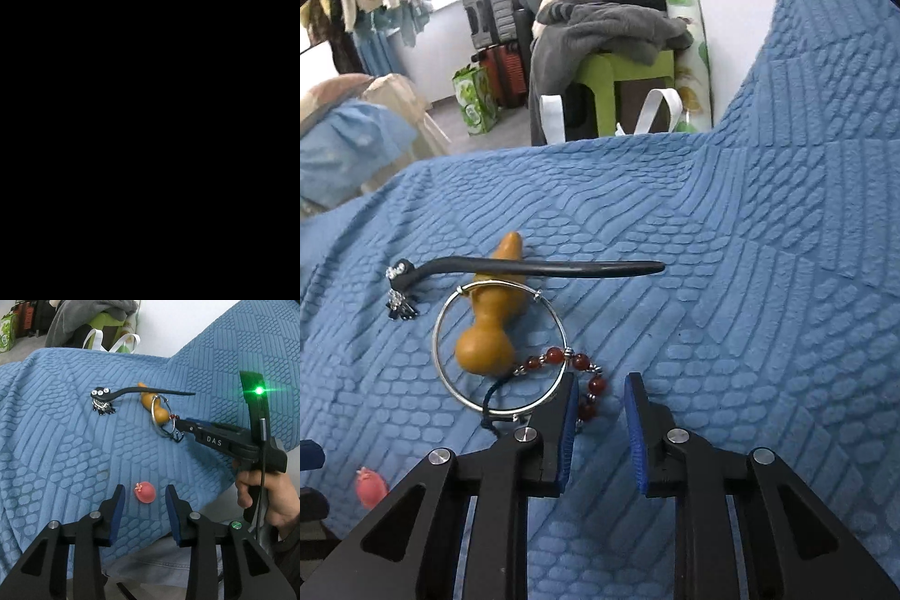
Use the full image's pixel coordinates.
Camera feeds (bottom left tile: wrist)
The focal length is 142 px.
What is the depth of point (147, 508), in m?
0.147
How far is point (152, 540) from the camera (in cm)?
13.1
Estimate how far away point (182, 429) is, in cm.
22.0
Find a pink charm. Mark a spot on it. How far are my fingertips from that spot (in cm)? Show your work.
Where the fingertips would meet: pixel (144, 489), depth ≈ 13.1 cm
Pink charm: pixel (145, 492), depth ≈ 15.2 cm
Forward = object depth - fingertip depth = 15.2 - 13.1 = 2.1 cm
Right of the fingertips ≈ 0.1 cm
Down from the fingertips ≈ 0.9 cm
Straight-line distance = √(forward² + right² + down²) = √(2.1² + 0.1² + 0.9²) = 2.3 cm
